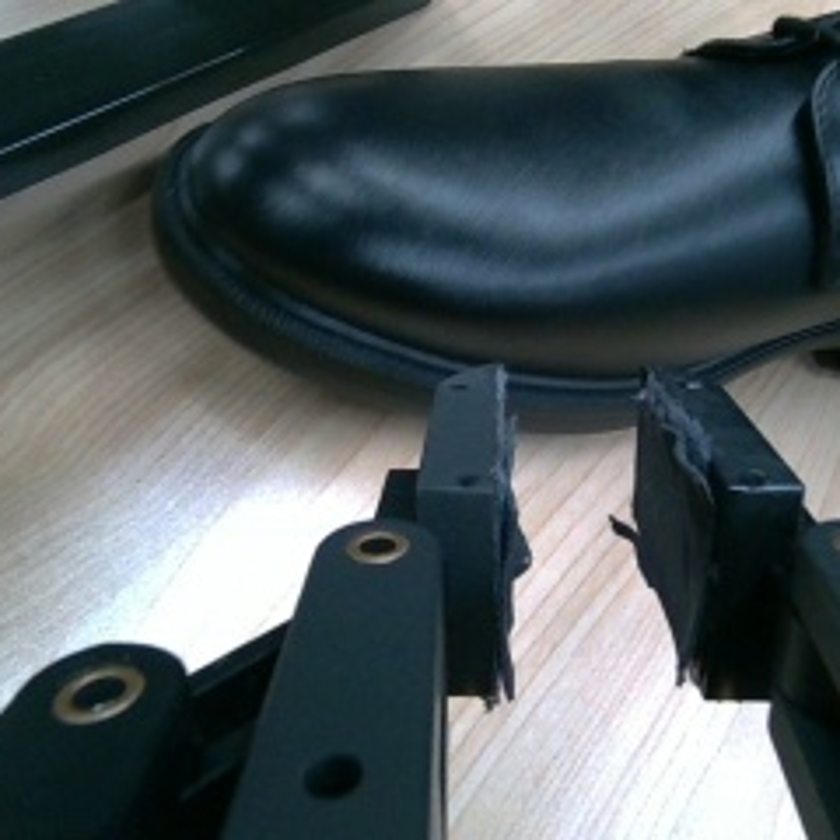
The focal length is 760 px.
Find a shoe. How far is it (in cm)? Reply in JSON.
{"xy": [813, 187], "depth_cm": 17.0}
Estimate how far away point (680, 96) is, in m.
0.173
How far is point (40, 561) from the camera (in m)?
0.145
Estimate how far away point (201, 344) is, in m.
0.175
